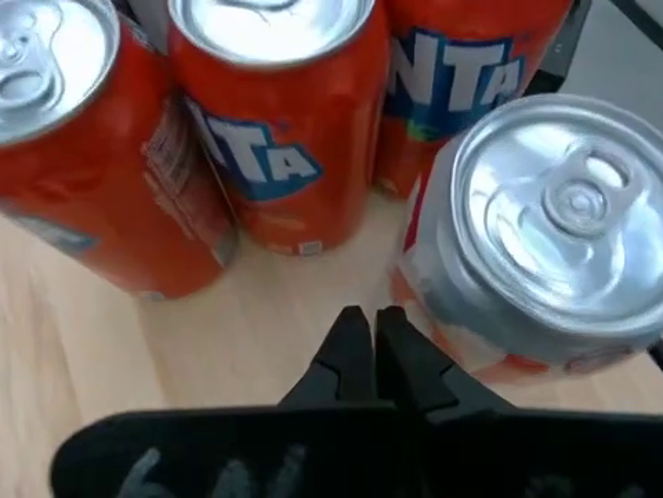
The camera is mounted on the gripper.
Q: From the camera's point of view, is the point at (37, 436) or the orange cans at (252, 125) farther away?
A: The point at (37, 436).
